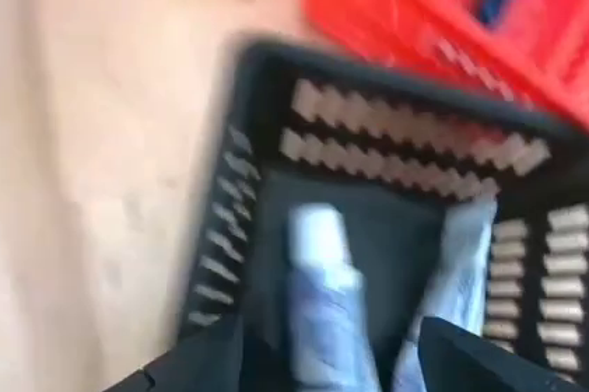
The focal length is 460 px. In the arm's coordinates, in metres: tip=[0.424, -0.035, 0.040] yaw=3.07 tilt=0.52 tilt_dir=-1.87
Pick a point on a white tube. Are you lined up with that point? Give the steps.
White tube: at (329, 301)
Spot straight below the gripper: (323, 330)
Gap right in the image: about 0.002 m
Gap up in the image: about 0.008 m
Image right, in the arm's axes = (cos(yaw), sin(yaw)) = (cos(3.07), sin(3.07)) = (-0.997, 0.072)
Image up, in the arm's axes = (-sin(yaw), cos(yaw)) = (-0.072, -0.997)
Move = gap right * image right + gap up * image up = 0.002 * (-0.997, 0.072) + 0.008 * (-0.072, -0.997) = (-0.003, -0.008) m
Target = tip + move = (0.424, -0.035) + (-0.003, -0.008) = (0.421, -0.043) m
Length of the move = sqrt((-0.003)^2 + (-0.008)^2) = 0.009 m
Lined up (within 0.02 m)? 0.009 < 0.02, so yes
